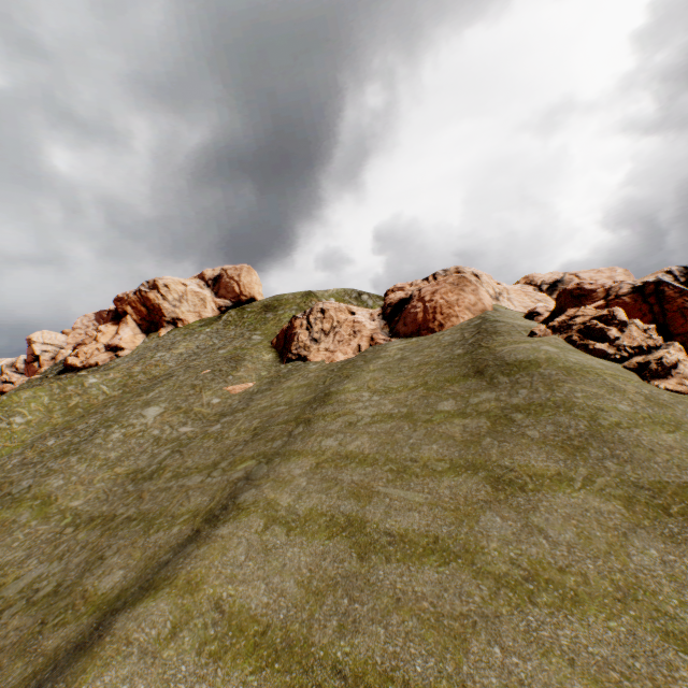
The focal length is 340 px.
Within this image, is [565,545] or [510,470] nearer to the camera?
[565,545]

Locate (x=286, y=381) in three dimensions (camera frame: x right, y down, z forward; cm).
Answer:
(-471, 304, 2816)

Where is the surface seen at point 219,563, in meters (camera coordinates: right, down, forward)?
(-3.19, 5.66, 8.85)

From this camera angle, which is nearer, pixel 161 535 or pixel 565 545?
pixel 565 545

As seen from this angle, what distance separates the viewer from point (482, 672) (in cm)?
577

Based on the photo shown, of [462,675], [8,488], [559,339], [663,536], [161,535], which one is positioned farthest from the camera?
[8,488]

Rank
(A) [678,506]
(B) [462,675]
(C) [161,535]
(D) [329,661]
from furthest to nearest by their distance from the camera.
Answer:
1. (C) [161,535]
2. (A) [678,506]
3. (D) [329,661]
4. (B) [462,675]

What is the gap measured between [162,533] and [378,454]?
26.9 ft

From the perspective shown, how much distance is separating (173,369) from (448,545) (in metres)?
39.0

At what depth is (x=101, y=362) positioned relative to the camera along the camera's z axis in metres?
53.9

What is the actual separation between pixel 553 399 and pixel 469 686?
397 inches

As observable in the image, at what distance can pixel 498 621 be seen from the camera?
6.50 metres

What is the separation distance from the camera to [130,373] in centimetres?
4081

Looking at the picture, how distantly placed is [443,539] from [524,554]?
5.87ft

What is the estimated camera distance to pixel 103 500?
1723 centimetres

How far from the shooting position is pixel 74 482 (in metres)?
19.5

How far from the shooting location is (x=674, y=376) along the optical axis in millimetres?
13789

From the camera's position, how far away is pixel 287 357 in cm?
3531

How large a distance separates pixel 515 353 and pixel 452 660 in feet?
45.8

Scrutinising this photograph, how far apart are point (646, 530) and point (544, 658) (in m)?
4.20

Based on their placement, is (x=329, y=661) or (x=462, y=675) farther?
(x=329, y=661)

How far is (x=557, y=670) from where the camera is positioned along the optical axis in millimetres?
5672

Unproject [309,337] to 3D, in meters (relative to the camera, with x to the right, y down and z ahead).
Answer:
(-3.70, -0.74, 36.44)
